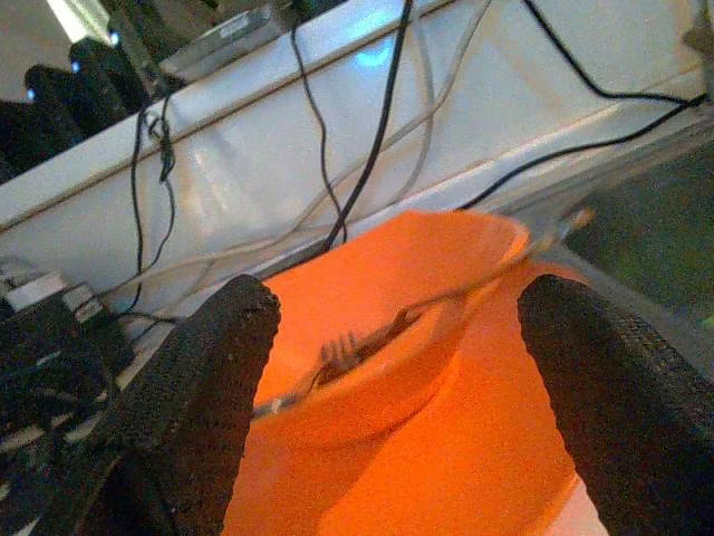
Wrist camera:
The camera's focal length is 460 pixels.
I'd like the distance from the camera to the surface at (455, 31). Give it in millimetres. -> 444 millimetres
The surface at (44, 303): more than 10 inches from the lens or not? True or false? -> True
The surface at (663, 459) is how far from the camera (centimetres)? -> 6.2 centimetres
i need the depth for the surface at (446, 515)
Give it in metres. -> 0.149 metres
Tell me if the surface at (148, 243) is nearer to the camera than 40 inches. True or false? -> True
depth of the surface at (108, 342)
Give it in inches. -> 19.0 inches
